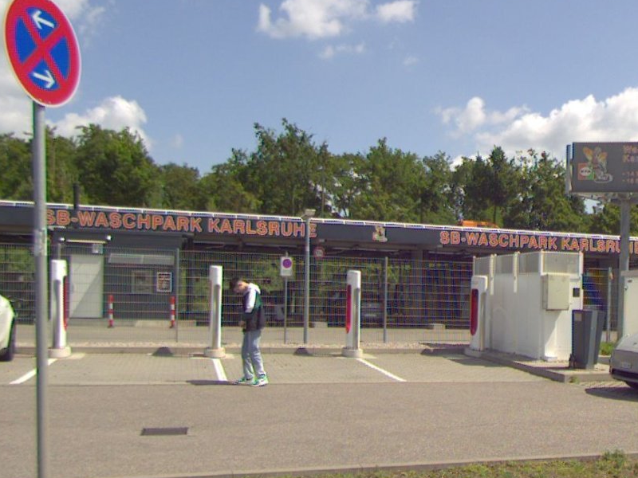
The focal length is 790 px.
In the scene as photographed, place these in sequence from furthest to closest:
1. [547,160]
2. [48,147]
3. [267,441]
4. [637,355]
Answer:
[48,147], [547,160], [637,355], [267,441]

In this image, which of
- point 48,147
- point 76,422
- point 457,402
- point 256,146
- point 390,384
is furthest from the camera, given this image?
point 48,147

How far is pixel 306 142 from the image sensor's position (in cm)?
6444

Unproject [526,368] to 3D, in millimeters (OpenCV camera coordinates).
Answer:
(3954, 2367, 14487)

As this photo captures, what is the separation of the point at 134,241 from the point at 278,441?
74.4 feet

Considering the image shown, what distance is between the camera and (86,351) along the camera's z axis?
16.7m

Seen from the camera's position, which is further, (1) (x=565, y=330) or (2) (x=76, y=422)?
(1) (x=565, y=330)

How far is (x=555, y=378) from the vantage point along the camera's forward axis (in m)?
13.0

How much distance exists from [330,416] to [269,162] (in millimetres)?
56340

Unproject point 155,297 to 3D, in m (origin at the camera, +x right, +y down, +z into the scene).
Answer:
(-5.72, 2.08, 29.78)

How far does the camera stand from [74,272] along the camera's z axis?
29.4 m

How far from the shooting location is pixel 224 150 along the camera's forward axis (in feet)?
251

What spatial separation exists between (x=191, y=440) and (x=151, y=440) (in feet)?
1.27

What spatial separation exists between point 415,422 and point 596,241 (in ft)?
86.4

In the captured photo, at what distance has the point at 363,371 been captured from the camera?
13735mm

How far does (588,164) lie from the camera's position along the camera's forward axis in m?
19.0

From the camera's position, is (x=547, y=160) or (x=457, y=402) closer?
(x=457, y=402)

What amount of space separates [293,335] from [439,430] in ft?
46.9

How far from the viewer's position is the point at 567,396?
36.0 feet

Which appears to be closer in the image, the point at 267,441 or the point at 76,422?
the point at 267,441

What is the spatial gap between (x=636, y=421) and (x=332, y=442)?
12.5 feet

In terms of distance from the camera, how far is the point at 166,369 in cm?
1390

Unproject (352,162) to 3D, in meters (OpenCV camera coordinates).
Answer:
(3.53, -7.18, 79.33)
